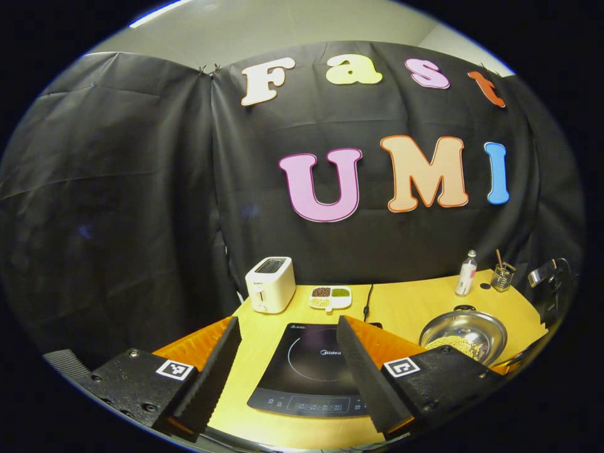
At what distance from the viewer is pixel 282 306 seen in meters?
0.633

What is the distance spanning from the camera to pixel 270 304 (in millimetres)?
616

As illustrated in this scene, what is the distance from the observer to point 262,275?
0.643 meters

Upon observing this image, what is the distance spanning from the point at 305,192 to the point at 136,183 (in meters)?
0.604

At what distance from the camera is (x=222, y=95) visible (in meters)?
0.740

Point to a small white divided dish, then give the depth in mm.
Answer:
(330, 297), 695 mm

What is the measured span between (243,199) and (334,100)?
1.982 feet

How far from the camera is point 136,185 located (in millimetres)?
465

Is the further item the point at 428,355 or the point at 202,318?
the point at 202,318

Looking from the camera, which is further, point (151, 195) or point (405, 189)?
point (405, 189)

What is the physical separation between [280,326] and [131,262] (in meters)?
0.525

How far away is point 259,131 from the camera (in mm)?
745

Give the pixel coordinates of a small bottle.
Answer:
[467, 272]

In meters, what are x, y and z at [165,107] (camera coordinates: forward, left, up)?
(0.520, 0.524, 0.545)

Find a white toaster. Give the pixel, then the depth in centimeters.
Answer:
[270,284], 60.5 centimeters

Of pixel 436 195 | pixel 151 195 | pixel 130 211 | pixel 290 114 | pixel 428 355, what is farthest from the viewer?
pixel 290 114

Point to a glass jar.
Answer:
[502,277]

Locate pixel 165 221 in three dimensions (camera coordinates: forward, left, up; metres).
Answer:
(0.580, 0.470, 0.024)

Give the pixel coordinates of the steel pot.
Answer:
[465,330]

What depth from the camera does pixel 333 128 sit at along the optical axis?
0.663 m

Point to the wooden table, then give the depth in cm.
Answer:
(406, 308), 56.2 cm

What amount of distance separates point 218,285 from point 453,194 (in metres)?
1.101

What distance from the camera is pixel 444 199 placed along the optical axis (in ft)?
1.989
